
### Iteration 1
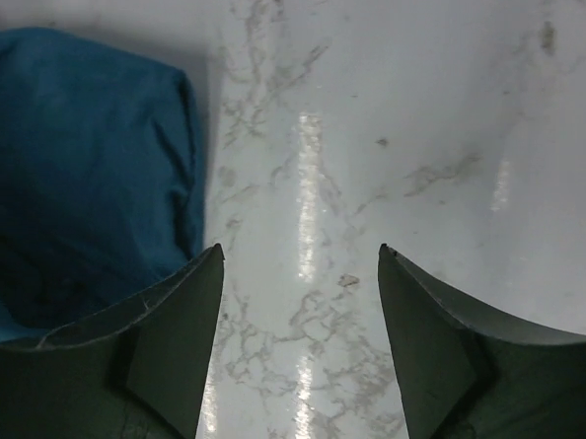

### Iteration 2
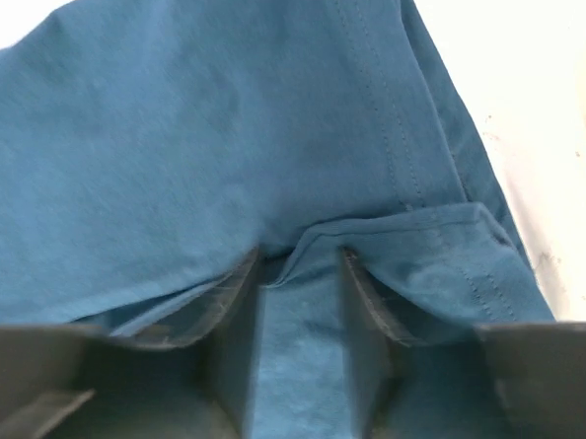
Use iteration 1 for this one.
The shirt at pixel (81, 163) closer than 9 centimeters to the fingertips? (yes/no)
No
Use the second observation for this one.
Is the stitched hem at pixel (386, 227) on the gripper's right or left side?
I'd say right.
